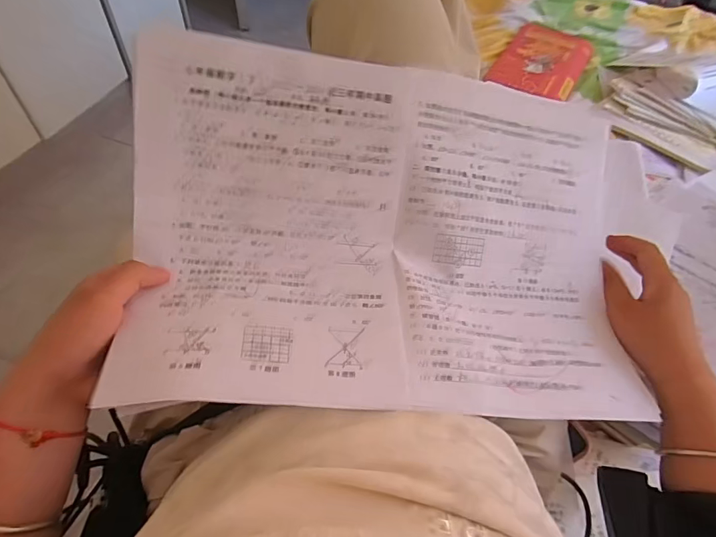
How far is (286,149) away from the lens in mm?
333

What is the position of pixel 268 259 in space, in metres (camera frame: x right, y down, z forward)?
(-0.068, -0.007, 0.337)

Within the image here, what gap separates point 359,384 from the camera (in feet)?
0.92

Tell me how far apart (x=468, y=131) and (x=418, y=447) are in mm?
244

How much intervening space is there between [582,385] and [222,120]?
0.33 m

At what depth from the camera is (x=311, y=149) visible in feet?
1.10

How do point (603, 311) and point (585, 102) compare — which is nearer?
point (603, 311)

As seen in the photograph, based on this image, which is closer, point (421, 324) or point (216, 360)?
point (216, 360)

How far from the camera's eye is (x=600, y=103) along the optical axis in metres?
0.90

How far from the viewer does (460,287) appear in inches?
14.20

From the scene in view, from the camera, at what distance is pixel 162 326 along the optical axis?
0.28 metres

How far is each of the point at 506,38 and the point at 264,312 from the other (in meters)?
0.99

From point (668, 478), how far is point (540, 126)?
29.4cm

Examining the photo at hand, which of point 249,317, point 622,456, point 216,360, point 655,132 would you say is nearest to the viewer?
point 216,360

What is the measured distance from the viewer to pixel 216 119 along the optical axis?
1.060 ft

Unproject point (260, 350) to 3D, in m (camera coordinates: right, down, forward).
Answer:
(-0.063, 0.053, 0.282)

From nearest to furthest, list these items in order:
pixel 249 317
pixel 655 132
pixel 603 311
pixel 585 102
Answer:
pixel 249 317, pixel 603 311, pixel 655 132, pixel 585 102

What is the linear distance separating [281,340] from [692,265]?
0.47m

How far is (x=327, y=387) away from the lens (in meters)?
0.28

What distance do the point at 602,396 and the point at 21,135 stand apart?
1.90 metres

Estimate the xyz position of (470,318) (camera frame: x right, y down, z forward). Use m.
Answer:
(0.087, 0.039, 0.340)

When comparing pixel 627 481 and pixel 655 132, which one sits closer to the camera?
pixel 627 481

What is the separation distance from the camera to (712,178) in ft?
1.96
